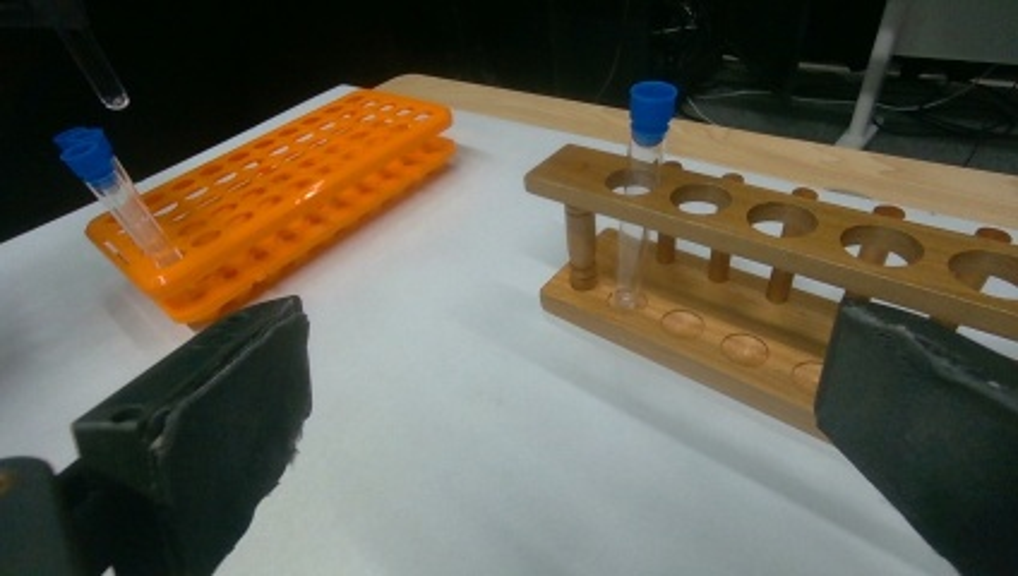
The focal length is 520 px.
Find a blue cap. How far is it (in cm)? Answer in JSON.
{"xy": [651, 94], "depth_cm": 18.5}
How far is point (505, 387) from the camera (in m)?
0.255
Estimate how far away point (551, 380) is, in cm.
25.3
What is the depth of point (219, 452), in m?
0.064
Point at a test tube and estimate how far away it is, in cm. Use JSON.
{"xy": [87, 150], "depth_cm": 25.0}
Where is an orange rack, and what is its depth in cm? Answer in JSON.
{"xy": [270, 200], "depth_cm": 34.1}
